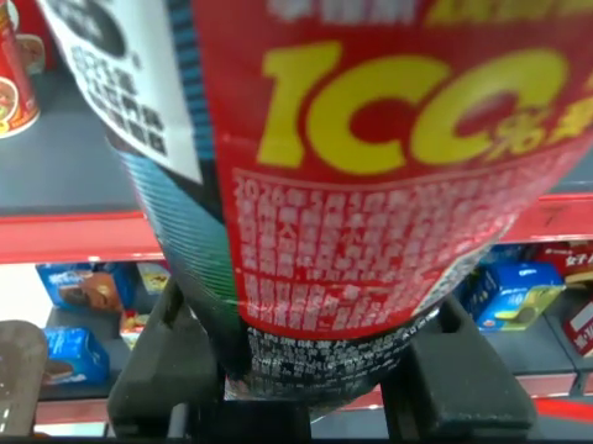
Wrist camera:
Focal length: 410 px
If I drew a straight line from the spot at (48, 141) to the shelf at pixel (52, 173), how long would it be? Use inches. about 1.6 inches
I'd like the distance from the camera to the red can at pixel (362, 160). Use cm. about 3.6 centimetres
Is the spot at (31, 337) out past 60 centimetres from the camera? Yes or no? no
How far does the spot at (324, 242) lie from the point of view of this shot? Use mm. about 43 millimetres
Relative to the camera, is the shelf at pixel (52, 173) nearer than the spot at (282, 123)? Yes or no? no
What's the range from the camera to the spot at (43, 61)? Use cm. about 38.4 centimetres
